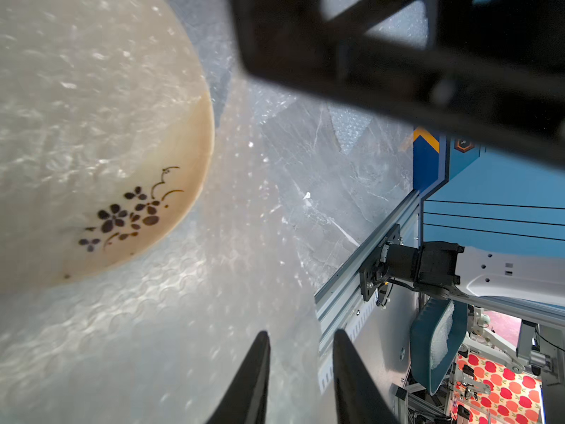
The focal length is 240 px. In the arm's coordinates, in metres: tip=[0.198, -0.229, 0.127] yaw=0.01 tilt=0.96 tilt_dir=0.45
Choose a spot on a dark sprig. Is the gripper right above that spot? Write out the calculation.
Dark sprig: at (151, 221)
Going straight down, the gripper lands at: (174, 274)
Offset right in the image ~ -0.014 m
Offset up in the image ~ 0.037 m
Image right, in the arm's axes = (cos(yaw), sin(yaw)) = (cos(0.01), sin(0.01)) = (1.000, 0.010)
Image up, in the arm's axes = (-sin(yaw), cos(yaw)) = (-0.010, 1.000)
Move = offset right * image right + offset up * image up = -0.014 * (1.000, 0.010) + 0.037 * (-0.010, 1.000) = (-0.014, 0.037) m
Target = tip + move = (0.198, -0.229) + (-0.014, 0.037) = (0.184, -0.192) m
Length of the move = sqrt((-0.014)**2 + 0.037**2) = 0.040 m
Lined up (within 0.02 m)? 0.040 >= 0.02, so no
